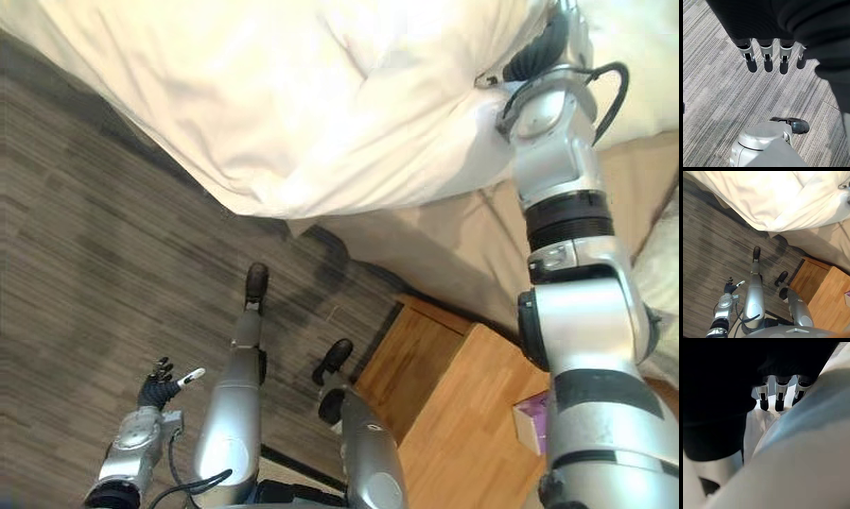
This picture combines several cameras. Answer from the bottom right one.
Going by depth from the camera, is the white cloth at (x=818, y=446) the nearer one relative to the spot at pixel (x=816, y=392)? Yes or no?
yes
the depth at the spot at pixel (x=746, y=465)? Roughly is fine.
Measured from the camera, the spot at pixel (x=746, y=465) is 78 mm away.
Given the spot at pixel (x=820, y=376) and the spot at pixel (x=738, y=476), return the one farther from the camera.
Of the spot at pixel (x=820, y=376) and the spot at pixel (x=738, y=476), the one with the larger depth is the spot at pixel (x=820, y=376).
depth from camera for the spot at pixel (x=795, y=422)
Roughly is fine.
The depth at the spot at pixel (x=795, y=422) is 76 mm.
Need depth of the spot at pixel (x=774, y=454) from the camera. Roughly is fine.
From the lens, the spot at pixel (x=774, y=454) is about 74 mm away.
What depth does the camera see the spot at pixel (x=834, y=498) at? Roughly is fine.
From the viewpoint of this photo, the spot at pixel (x=834, y=498) is 53 mm away.
